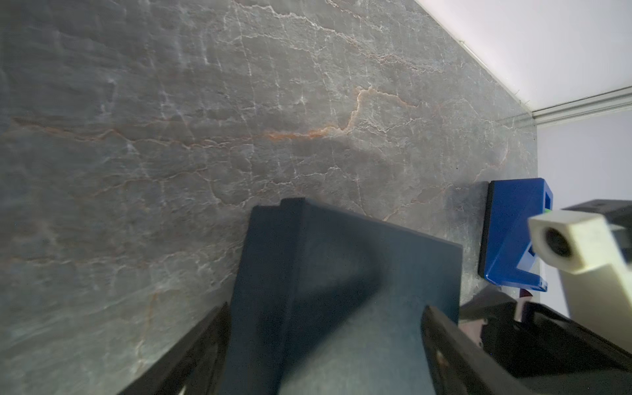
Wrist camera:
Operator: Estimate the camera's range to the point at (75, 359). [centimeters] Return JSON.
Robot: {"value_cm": 10.2}
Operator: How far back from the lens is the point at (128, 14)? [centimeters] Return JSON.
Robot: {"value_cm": 11.6}
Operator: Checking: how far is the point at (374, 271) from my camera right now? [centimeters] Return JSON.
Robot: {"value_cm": 11.1}
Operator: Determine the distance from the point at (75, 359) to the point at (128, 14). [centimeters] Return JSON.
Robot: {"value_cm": 15.9}
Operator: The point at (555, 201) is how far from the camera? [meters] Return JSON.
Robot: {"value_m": 0.549}
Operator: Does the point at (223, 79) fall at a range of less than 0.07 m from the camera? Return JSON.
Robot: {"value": false}
